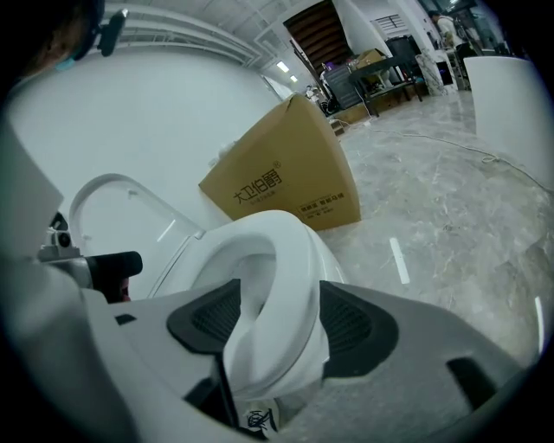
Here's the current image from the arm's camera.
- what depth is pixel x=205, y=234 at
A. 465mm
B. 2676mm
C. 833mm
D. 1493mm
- A
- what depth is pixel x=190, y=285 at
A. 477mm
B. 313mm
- B
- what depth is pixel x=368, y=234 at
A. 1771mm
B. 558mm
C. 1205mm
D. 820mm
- B
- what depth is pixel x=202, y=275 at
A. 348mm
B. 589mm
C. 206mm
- A
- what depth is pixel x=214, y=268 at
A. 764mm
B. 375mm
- B
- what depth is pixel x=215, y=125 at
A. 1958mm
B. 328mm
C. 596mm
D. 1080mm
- D
